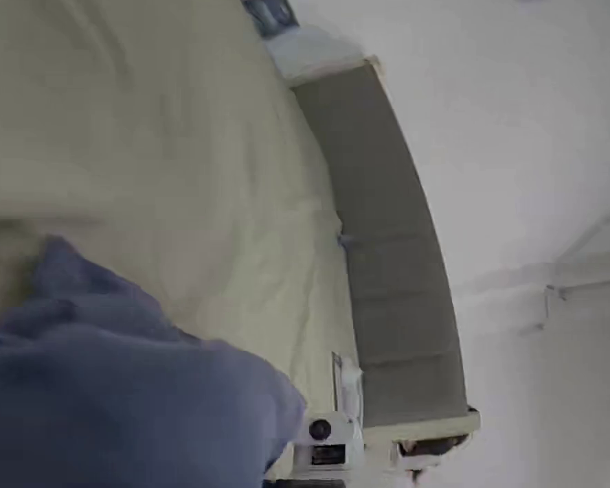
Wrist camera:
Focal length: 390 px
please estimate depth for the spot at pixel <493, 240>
I'd say 3.349 m.
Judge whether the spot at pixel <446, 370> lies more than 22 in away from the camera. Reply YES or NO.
YES.
